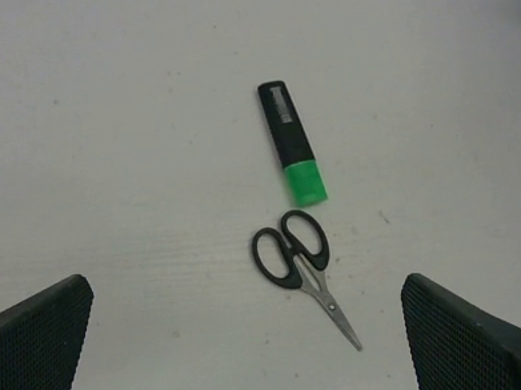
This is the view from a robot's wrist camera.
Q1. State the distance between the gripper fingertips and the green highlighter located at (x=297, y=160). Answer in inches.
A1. 10.3 in

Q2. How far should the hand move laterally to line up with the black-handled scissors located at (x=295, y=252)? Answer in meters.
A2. right 0.028 m

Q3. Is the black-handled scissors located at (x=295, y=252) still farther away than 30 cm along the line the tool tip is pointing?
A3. nope

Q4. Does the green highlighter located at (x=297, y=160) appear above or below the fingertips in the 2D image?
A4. above

